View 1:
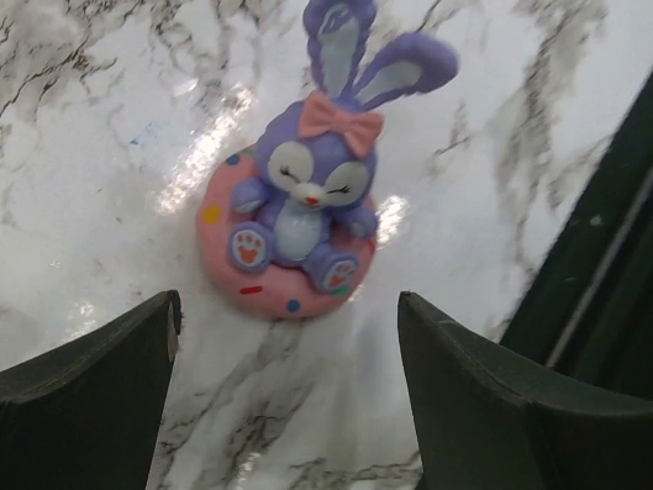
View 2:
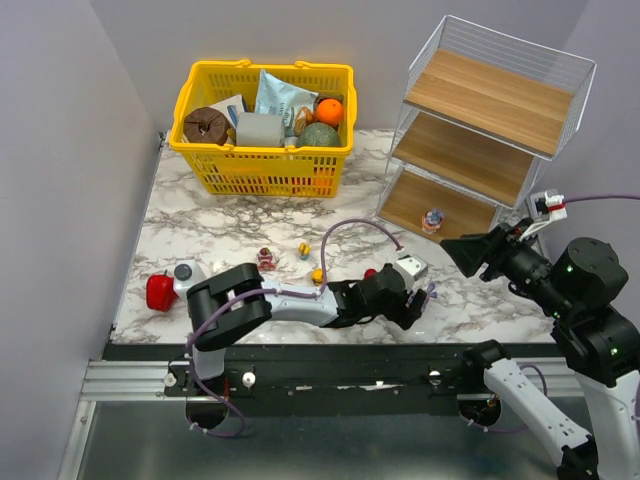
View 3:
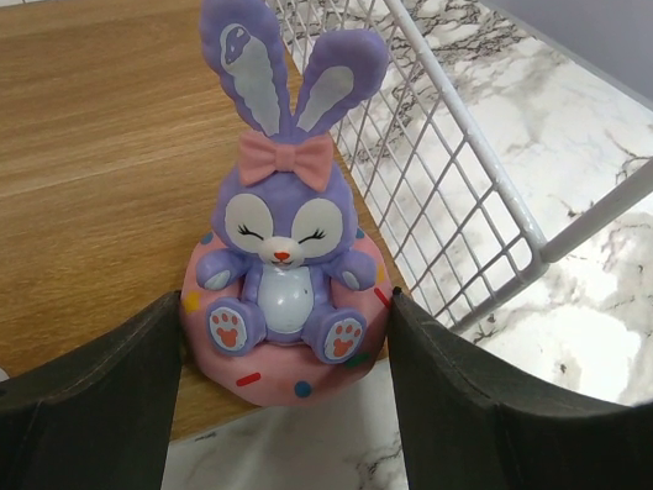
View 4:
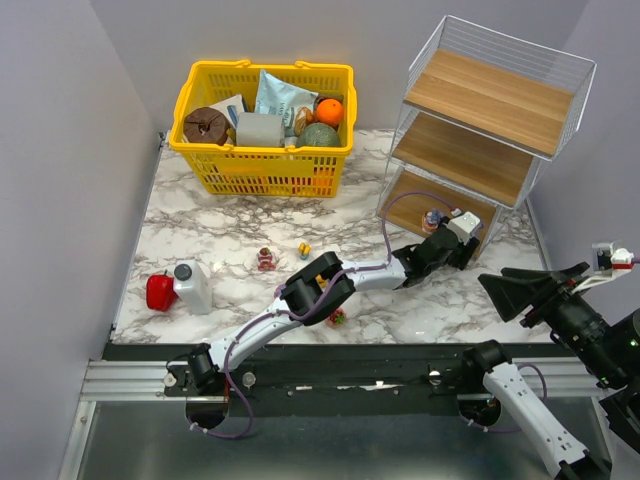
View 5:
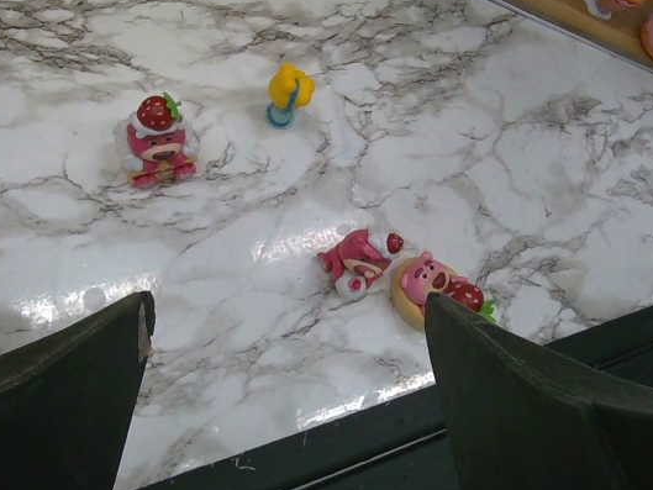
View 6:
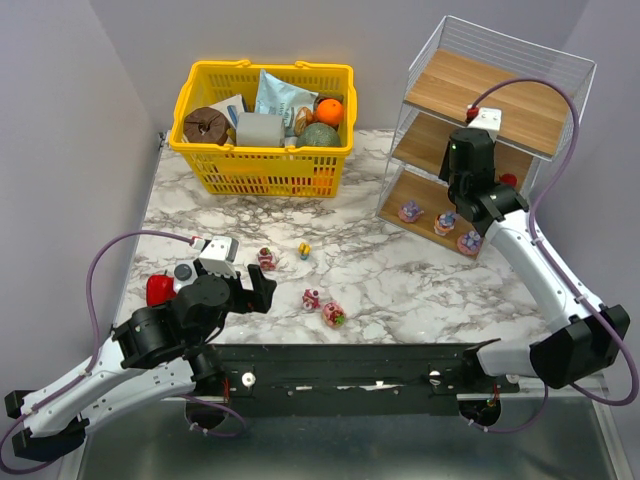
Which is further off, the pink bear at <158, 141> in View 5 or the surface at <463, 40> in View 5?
The more distant is the surface at <463, 40> in View 5.
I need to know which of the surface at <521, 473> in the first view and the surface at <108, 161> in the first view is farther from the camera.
It's the surface at <108, 161> in the first view.
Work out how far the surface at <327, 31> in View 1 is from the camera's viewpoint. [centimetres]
Estimated at 11.3 cm.
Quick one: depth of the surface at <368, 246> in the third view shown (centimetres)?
Its depth is about 13.2 cm.
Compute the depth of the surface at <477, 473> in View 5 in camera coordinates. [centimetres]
Roughly 10.7 cm.
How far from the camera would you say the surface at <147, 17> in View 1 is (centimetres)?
The surface at <147, 17> in View 1 sits about 17.1 cm away.
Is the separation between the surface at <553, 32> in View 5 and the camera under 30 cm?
no
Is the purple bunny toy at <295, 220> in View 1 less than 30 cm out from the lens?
yes
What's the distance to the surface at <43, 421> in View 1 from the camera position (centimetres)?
Its depth is about 7.4 cm.
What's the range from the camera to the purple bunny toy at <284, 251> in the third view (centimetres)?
Approximately 11.7 cm.
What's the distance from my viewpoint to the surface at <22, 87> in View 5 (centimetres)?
The surface at <22, 87> in View 5 sits about 32.7 cm away.
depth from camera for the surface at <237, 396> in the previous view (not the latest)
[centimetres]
Maybe 32.8 cm.
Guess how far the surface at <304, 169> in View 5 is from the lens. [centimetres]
38.2 cm, roughly.
